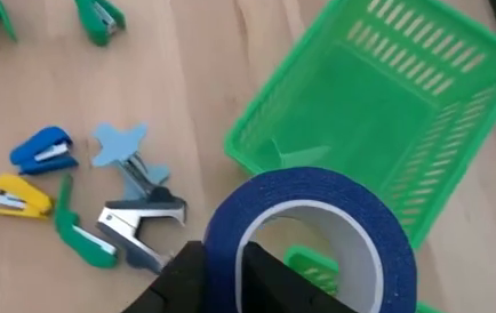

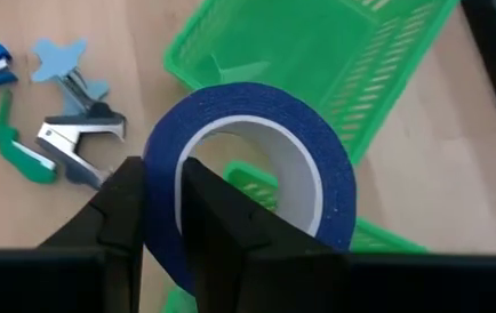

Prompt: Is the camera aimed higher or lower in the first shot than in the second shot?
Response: Higher

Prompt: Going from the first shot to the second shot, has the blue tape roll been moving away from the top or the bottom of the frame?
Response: The bottom

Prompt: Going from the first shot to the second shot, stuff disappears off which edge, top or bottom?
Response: Top

